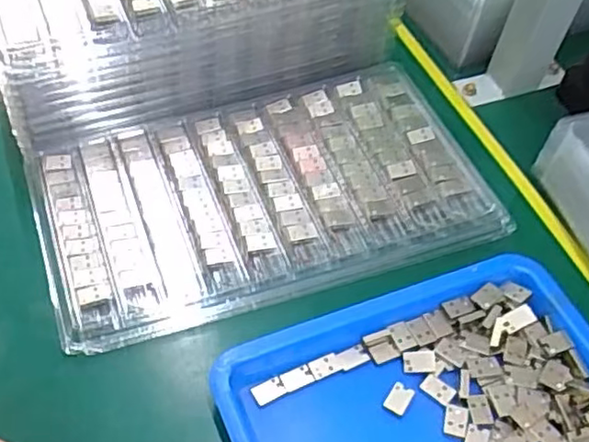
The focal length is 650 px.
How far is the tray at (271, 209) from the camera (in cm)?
44.0
